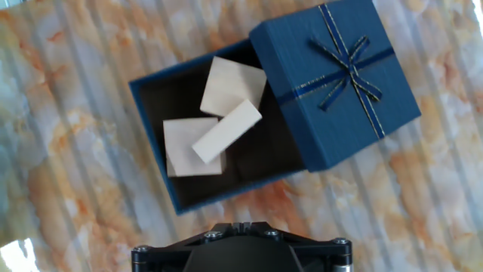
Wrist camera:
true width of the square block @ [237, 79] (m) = 0.06
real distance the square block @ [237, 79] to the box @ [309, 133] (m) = 0.10
